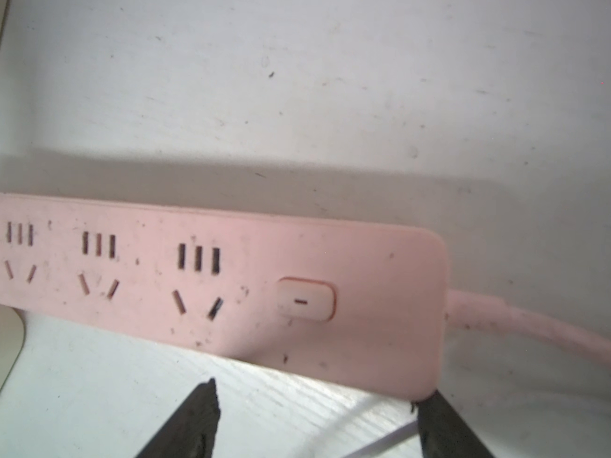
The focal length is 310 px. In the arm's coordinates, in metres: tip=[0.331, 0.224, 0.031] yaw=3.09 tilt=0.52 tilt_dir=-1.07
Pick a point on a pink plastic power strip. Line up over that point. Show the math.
Pink plastic power strip: at (317, 299)
Spot straight below the gripper: (330, 366)
Gap right in the picture ≈ 0.003 m
Gap up in the picture ≈ 0.031 m
Picture right, in the arm's axes = (cos(yaw), sin(yaw)) = (cos(3.09), sin(3.09)) = (-0.999, 0.052)
Picture up, in the arm's axes = (-sin(yaw), cos(yaw)) = (-0.052, -0.999)
Move = gap right × picture right + gap up × picture up = 0.003 × (-0.999, 0.052) + 0.031 × (-0.052, -0.999) = (-0.005, -0.031) m
New position = tip + move = (0.331, 0.224) + (-0.005, -0.031) = (0.326, 0.193) m
Length of the move = √((-0.005)² + (-0.031)²) = 0.031 m
Lined up to begin with (within 0.02 m)? 0.031 ≥ 0.02, so no
